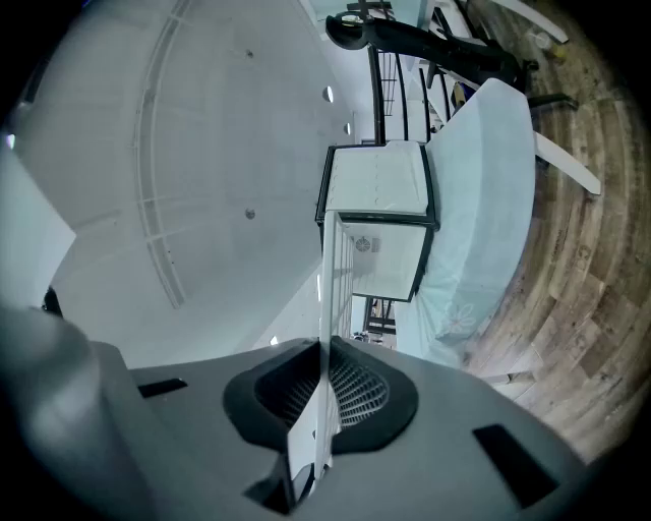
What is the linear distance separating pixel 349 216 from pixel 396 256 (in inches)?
17.39

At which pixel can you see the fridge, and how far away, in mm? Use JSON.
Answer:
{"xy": [377, 239], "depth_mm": 820}

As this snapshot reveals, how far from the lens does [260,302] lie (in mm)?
1905

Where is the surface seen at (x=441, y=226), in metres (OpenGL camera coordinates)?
(0.425, 0.127, -0.483)

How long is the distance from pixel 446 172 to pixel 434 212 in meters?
0.153

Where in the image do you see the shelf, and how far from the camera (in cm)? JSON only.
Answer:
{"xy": [327, 336], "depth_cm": 10.3}

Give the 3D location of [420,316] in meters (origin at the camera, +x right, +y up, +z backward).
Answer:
(0.424, -0.255, -0.609)

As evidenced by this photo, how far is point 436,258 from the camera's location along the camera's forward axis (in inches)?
20.47

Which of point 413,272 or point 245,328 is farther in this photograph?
point 245,328

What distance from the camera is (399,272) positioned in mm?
874

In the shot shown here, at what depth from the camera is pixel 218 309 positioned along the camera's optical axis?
66.54 inches

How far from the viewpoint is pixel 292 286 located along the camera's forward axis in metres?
2.467

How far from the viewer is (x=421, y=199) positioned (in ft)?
1.606

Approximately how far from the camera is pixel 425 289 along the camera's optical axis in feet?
1.979

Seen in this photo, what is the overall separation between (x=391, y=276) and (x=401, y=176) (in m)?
0.556

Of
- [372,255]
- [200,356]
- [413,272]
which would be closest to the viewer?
[413,272]

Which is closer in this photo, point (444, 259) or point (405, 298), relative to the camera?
point (444, 259)

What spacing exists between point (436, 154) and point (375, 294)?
70.4 cm

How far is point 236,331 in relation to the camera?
1.468m
